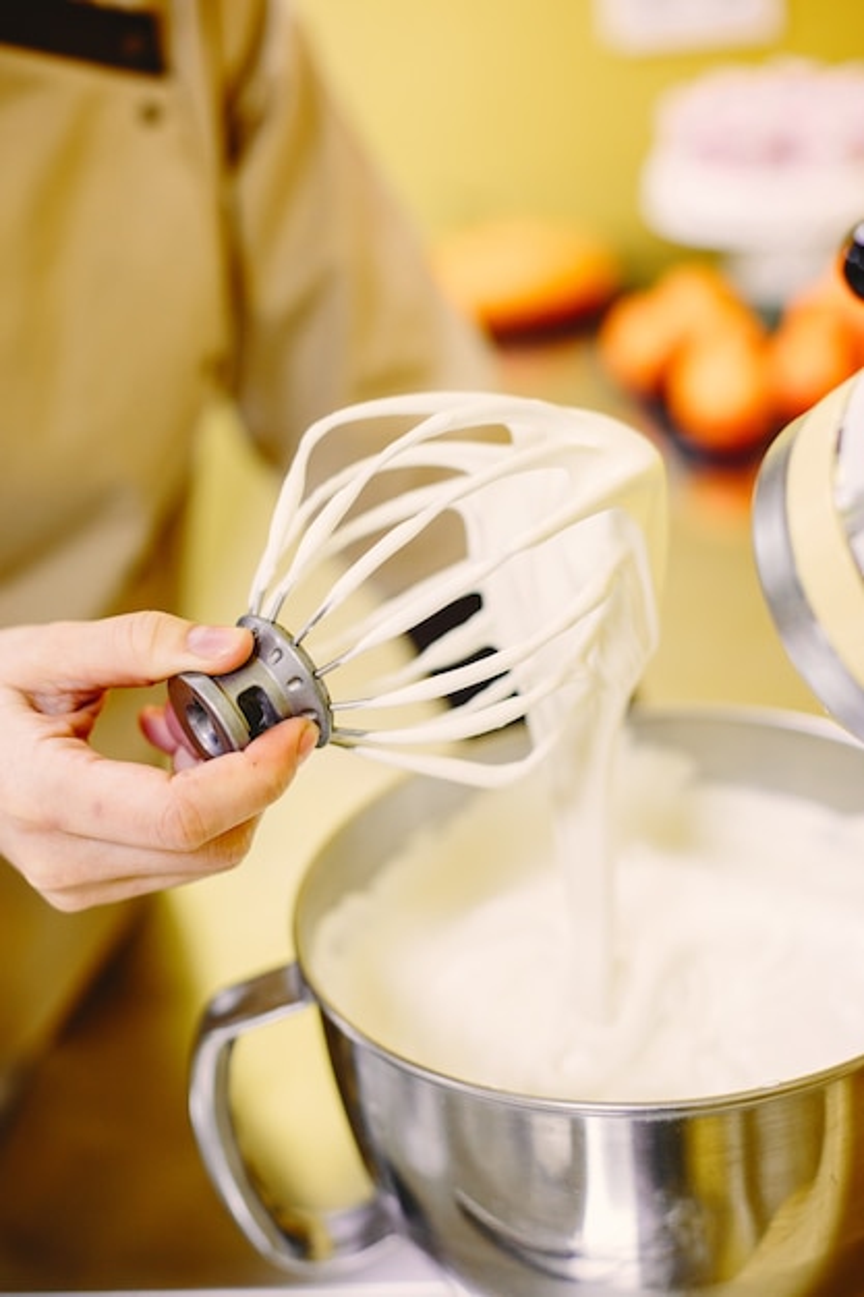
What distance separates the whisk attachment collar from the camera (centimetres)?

63.2 cm.

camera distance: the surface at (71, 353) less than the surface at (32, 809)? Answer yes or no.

No.

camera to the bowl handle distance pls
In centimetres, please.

72.9 cm.

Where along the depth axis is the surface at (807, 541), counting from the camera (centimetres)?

60.1 cm.

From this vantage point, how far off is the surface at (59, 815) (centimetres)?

65.9 cm.

